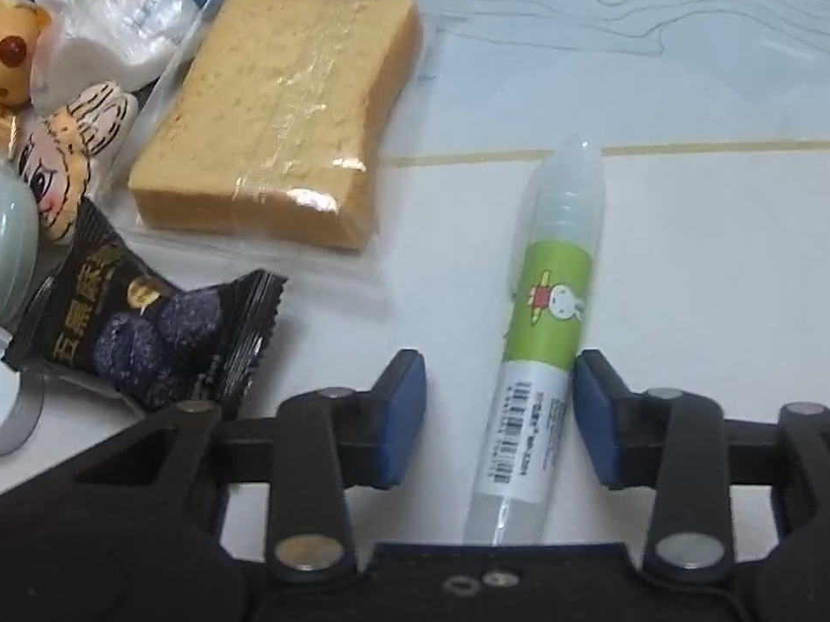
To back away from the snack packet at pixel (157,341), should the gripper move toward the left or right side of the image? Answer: right
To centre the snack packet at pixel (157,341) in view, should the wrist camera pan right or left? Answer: left
